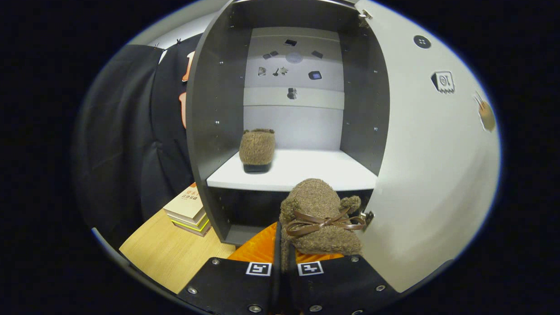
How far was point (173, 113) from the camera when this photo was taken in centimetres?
68.0

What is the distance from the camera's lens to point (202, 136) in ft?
0.757

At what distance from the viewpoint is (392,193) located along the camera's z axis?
0.200 metres

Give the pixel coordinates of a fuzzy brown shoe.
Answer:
(320,219)

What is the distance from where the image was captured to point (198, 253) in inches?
12.94

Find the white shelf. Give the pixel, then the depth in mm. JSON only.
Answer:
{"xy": [315, 170], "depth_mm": 315}

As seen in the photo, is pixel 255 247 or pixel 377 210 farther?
pixel 377 210

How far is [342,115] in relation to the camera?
0.459 meters

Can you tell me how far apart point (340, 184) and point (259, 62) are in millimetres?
494

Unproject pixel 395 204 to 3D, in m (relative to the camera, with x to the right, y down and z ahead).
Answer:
(0.199, 0.090, 0.187)

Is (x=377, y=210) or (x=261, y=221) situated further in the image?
(x=261, y=221)

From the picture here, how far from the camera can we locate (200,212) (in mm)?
442

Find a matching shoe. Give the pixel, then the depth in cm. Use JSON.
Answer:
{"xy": [258, 149], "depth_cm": 27.0}

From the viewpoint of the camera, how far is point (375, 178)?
0.266 metres

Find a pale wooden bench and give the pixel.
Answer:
[170,256]

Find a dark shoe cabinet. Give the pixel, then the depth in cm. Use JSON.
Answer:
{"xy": [206, 129], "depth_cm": 24.4}

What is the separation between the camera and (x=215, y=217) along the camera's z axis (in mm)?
282

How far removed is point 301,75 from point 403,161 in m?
0.423

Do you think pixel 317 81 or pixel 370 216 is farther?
pixel 317 81

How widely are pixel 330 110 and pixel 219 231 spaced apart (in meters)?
0.526

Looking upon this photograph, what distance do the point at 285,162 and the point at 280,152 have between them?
9.3 centimetres

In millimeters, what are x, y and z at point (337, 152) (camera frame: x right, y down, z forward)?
(189, -20, 463)
